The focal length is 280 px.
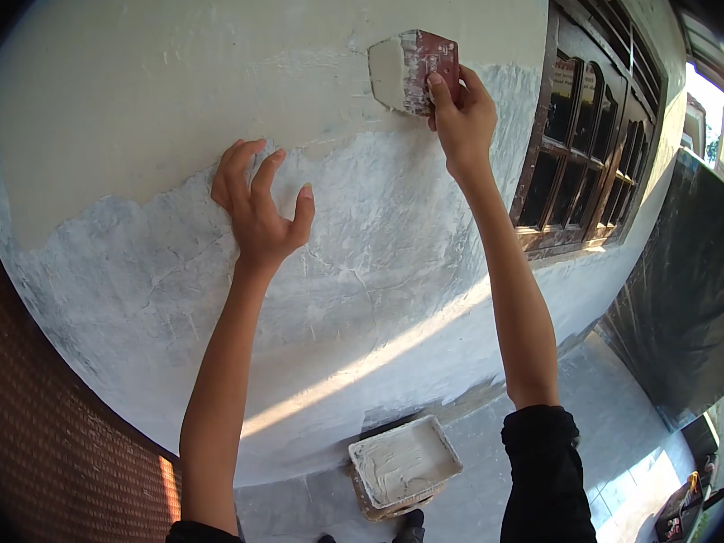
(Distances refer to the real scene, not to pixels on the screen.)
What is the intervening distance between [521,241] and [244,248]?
59.6 centimetres

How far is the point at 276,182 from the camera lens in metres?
0.292

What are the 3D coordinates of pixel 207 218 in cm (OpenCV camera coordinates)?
(-17.9, -6.3, 28.3)

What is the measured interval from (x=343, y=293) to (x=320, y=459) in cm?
103.7

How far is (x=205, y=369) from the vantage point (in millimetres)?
246

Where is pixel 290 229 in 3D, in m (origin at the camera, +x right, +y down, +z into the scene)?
(-0.072, -0.043, 0.272)

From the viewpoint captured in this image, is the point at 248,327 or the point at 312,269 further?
the point at 312,269

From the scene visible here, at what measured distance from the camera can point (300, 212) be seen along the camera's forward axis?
0.265 meters

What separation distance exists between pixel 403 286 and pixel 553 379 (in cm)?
29.8

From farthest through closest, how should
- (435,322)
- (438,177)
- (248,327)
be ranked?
(435,322) → (438,177) → (248,327)

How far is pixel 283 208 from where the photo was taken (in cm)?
31.4

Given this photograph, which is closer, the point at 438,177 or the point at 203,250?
the point at 203,250

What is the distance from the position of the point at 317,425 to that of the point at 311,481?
2.313ft

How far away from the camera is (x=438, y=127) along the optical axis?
0.785 ft

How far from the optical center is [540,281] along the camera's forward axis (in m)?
0.671

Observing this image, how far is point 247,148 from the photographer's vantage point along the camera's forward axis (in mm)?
221

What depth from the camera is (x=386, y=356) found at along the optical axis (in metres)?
0.601

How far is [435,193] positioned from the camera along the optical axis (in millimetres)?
381

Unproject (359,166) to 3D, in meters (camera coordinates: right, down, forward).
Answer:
(-0.002, -0.125, 0.317)

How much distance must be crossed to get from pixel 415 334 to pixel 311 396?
293mm

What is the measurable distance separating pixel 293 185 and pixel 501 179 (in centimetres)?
33.8

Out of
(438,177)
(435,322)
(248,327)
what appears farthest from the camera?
(435,322)

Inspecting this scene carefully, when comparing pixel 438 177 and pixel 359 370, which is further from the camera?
pixel 359 370
